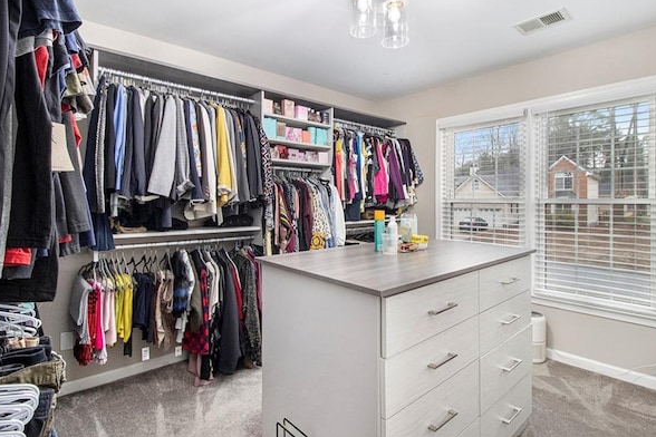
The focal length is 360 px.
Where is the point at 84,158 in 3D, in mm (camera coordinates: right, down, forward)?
(-1534, -377, 2252)

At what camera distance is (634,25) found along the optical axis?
8.30 ft

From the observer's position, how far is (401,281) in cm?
127

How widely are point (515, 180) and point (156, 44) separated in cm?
334

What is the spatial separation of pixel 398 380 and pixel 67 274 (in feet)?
7.65

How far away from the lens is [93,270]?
7.90 feet

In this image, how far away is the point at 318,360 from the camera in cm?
140

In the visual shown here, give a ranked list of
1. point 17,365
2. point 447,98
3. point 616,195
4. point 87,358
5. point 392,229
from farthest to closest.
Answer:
1. point 447,98
2. point 616,195
3. point 87,358
4. point 392,229
5. point 17,365

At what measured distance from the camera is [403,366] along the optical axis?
123cm

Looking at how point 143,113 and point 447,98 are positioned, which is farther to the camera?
point 447,98

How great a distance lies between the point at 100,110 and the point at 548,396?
344 centimetres

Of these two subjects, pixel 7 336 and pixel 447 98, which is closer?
pixel 7 336

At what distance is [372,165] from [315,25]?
1.62 metres

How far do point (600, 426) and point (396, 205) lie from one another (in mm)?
2532

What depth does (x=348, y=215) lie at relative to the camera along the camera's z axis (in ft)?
12.5

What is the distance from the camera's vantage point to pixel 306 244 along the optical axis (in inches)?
126

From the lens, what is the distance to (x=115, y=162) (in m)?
2.16

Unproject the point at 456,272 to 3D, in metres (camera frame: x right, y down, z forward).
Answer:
(0.52, 0.22, 1.45)

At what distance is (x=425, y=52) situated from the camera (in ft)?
9.91

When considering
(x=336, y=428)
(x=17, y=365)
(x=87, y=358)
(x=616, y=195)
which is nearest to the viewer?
(x=17, y=365)

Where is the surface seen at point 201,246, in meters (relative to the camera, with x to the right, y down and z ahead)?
(-1.03, 0.23, 2.93)

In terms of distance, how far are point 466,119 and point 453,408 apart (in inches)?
117

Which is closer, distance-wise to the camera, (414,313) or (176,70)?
(414,313)
